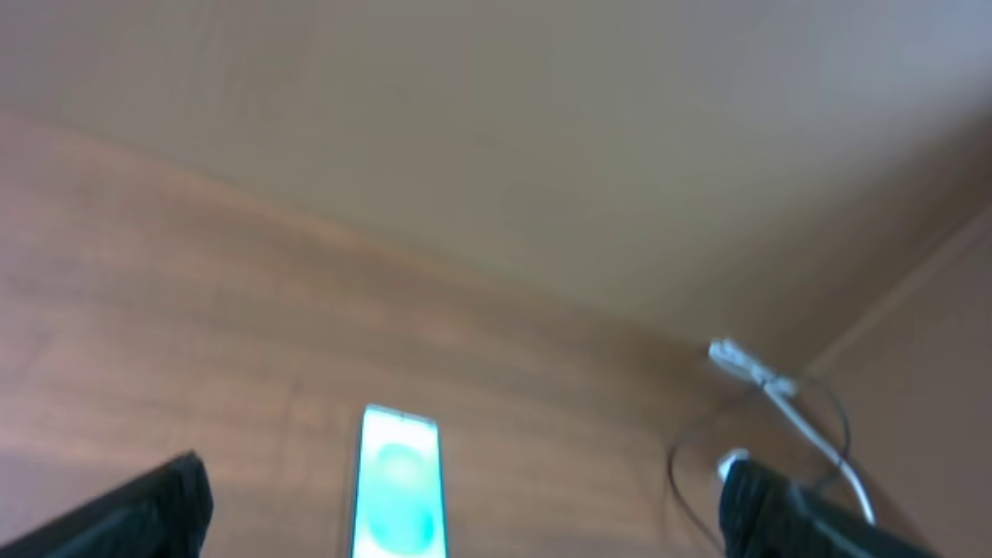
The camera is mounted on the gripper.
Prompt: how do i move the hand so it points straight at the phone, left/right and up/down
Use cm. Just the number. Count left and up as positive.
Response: [+5.1, -23.5]

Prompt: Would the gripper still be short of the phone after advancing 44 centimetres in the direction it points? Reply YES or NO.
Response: NO

